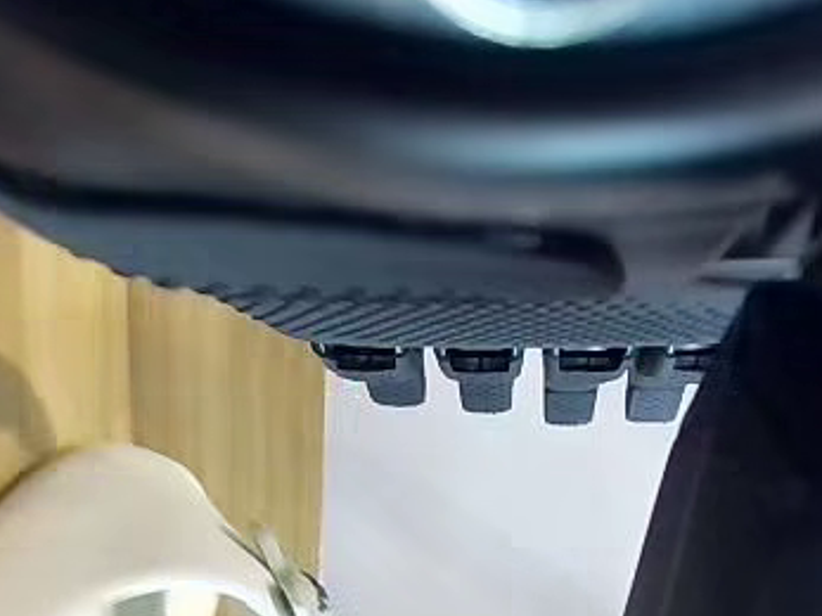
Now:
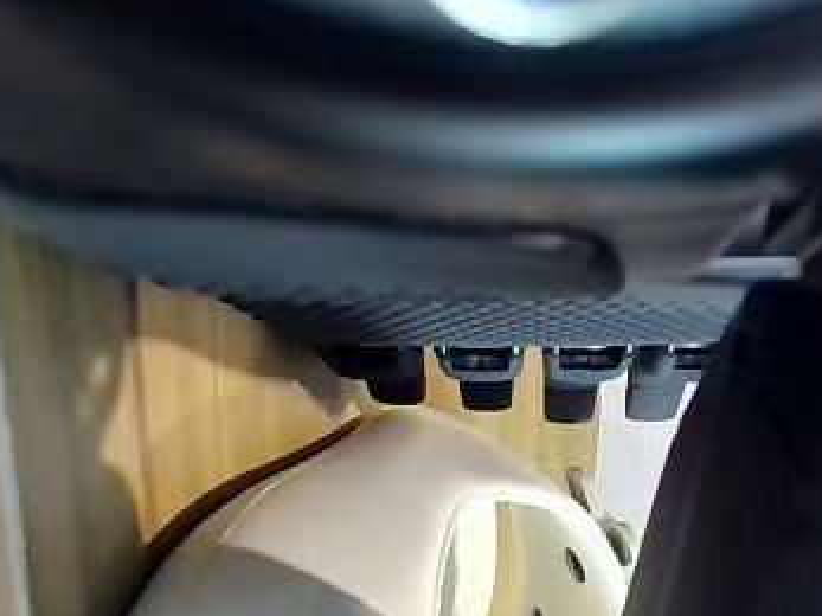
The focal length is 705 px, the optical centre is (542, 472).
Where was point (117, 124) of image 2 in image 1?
on the gripper
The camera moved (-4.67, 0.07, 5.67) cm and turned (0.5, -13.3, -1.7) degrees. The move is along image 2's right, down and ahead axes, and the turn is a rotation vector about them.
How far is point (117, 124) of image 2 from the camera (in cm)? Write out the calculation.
Match in image 1: it moves with the camera, so can't triangulate
Depth ≈ 4.7 cm
